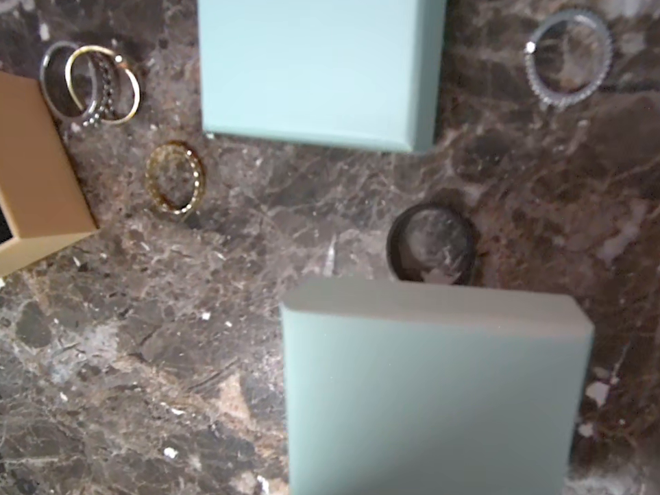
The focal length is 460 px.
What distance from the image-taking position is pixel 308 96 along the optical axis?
103 mm

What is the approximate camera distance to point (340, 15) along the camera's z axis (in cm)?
9.8

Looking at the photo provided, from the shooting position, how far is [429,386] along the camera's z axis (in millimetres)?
74

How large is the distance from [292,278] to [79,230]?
7.4cm

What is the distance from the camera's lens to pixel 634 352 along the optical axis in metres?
0.104

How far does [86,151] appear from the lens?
170mm

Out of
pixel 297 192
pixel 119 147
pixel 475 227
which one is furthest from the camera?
pixel 119 147

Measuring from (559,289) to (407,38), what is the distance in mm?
67

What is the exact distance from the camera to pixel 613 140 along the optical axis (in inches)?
4.04

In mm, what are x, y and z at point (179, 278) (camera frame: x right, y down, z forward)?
(-47, 10, 162)

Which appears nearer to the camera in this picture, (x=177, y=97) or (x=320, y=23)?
(x=320, y=23)

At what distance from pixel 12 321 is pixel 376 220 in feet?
0.494

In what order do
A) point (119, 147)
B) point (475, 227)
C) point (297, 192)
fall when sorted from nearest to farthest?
point (475, 227) → point (297, 192) → point (119, 147)

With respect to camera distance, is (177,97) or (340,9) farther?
(177,97)

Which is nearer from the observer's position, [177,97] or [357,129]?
[357,129]

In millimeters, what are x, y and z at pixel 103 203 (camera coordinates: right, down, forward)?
(-72, -12, 171)

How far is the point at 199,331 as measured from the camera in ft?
0.529

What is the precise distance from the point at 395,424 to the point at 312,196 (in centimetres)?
7.6

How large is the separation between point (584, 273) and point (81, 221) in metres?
0.157

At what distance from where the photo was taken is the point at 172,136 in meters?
0.156

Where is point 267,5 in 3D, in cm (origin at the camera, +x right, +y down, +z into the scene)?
(-1.1, -4.6, 10.4)

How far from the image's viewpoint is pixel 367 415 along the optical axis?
7.7cm

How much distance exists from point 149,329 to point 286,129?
9.6cm
